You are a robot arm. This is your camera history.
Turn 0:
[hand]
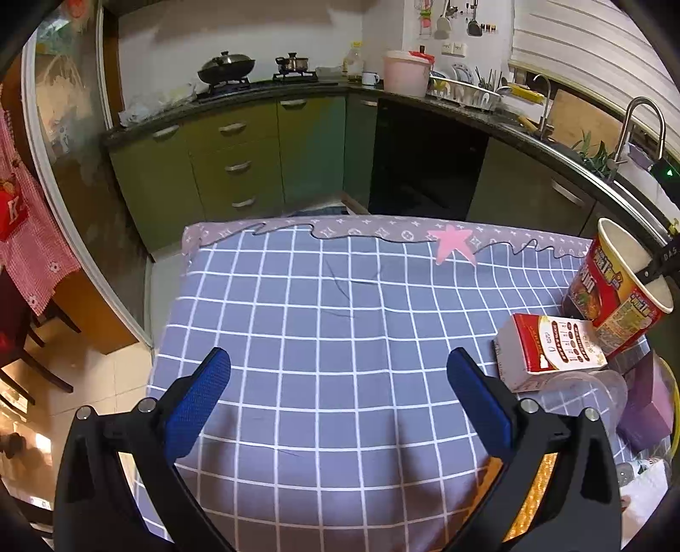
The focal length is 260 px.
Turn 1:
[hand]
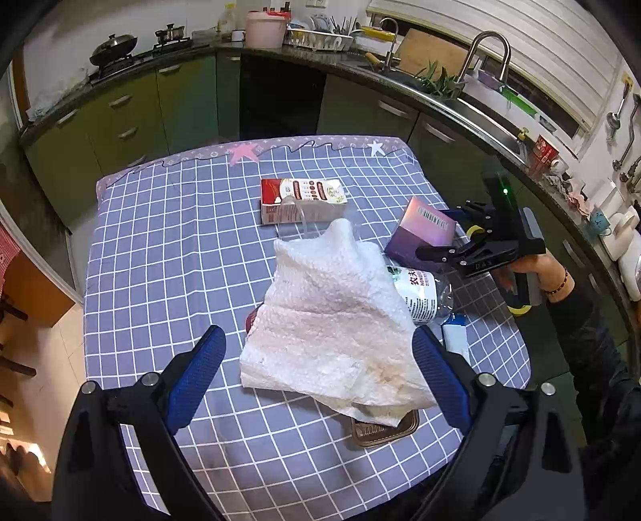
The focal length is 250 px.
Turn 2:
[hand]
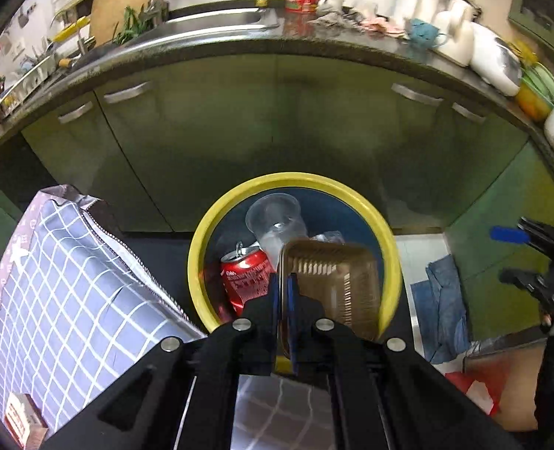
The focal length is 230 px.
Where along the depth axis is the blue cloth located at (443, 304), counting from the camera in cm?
81
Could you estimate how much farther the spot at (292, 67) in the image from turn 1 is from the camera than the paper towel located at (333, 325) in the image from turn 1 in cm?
64
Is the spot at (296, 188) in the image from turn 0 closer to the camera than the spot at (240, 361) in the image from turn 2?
no
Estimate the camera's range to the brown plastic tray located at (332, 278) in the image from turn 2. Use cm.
13
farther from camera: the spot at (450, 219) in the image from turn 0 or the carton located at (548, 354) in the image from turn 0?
spot at (450, 219) in the image from turn 0
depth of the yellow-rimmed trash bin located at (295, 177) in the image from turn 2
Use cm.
29
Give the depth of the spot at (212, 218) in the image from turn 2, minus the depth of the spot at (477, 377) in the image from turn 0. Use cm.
17
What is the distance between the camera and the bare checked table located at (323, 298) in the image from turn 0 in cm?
21
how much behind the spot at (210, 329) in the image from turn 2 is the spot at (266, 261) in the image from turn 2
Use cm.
8
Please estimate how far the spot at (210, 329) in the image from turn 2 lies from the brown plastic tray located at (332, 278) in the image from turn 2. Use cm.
13
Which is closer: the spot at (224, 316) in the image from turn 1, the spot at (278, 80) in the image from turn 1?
spot at (224, 316) in the image from turn 1
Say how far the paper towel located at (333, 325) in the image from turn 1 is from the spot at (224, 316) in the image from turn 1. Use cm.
13
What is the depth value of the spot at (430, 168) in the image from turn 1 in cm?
74
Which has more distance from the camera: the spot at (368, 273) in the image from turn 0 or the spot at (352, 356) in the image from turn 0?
spot at (368, 273) in the image from turn 0
